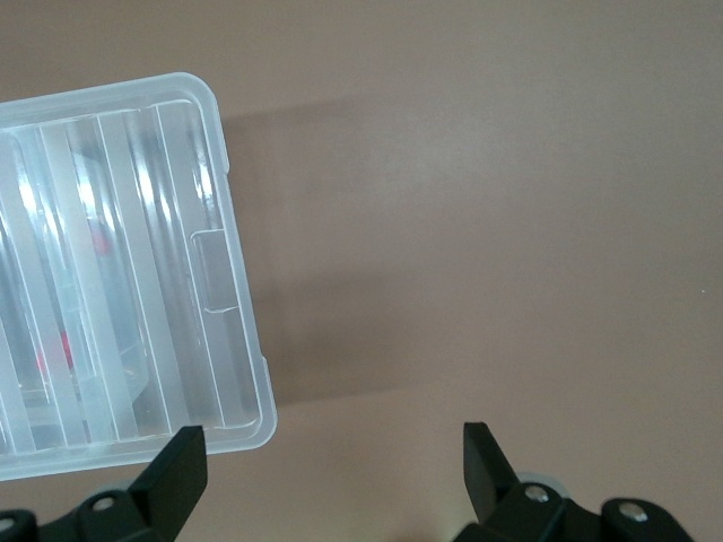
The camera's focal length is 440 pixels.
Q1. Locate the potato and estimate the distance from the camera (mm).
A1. Not found

Q2. In the actual world, the lid near [171, 283] is how far from the surface at [643, 112] (mm)?
A2. About 646 millimeters

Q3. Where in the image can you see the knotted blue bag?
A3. Not in frame

